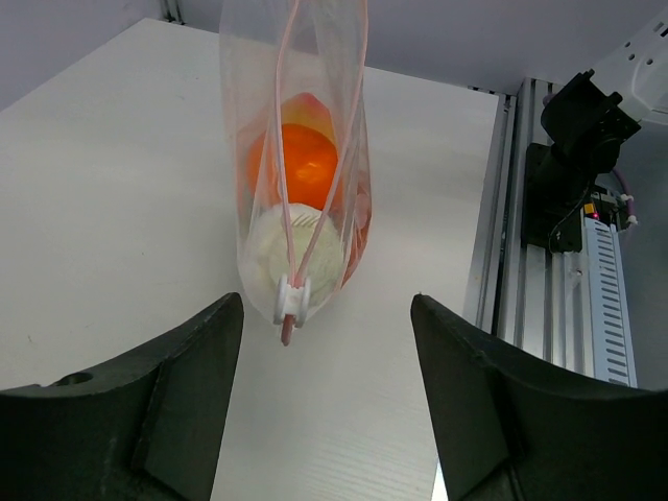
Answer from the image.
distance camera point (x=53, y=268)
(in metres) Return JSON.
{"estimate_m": 0.433}

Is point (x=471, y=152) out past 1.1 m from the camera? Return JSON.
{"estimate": false}

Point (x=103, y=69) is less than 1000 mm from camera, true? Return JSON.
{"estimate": true}

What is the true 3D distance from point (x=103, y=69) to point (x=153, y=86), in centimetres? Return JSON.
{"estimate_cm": 10.4}

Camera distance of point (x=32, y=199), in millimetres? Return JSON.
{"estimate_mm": 492}

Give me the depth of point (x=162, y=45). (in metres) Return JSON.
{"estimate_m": 0.743}

